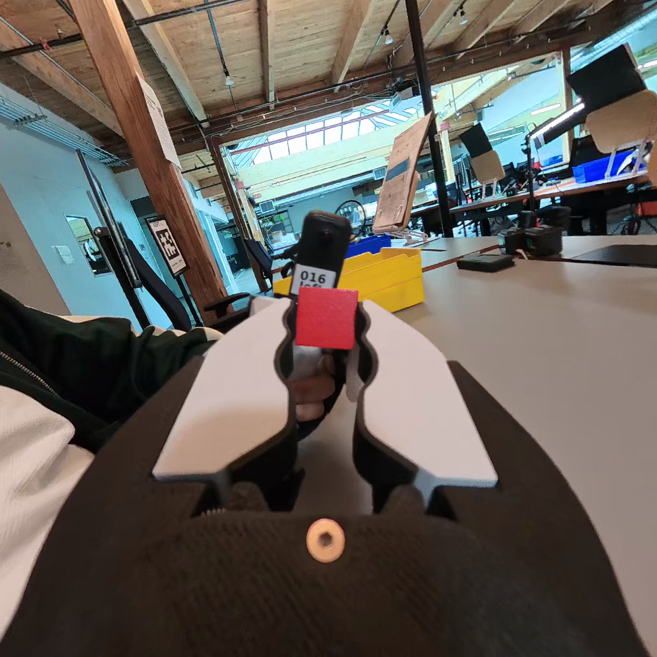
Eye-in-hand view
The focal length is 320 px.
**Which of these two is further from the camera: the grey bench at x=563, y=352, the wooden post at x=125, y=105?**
wooden post

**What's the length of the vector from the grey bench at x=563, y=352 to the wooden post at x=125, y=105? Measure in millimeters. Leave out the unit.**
2167

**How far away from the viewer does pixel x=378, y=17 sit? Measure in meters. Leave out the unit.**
4.245

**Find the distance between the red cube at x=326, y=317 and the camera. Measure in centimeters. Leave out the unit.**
13.2

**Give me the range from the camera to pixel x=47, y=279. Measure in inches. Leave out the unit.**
133.9

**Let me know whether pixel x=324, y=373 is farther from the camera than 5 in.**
Yes

